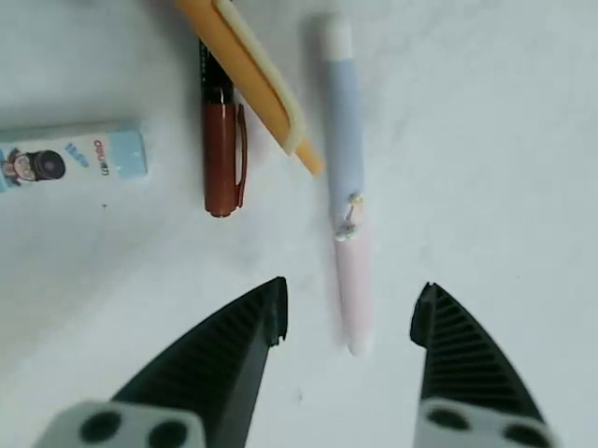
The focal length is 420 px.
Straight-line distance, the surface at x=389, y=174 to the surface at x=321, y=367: 10 cm.
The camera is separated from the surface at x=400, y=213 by 18 cm.
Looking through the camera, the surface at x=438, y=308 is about 11 cm away.
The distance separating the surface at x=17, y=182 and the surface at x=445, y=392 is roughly 14 cm.
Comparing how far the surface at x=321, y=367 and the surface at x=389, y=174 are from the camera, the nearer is the surface at x=389, y=174.
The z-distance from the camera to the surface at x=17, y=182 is 14 cm.
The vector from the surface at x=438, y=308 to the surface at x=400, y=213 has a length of 8 cm.
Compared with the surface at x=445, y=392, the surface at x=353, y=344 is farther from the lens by 12 cm.
